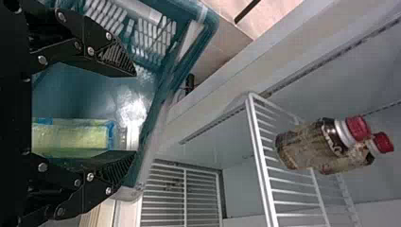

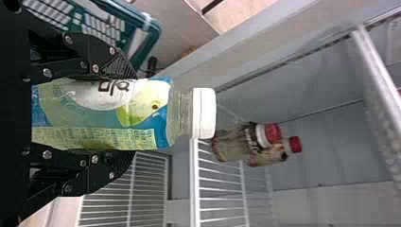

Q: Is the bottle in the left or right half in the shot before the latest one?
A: Right.
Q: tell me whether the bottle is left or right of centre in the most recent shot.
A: Left.
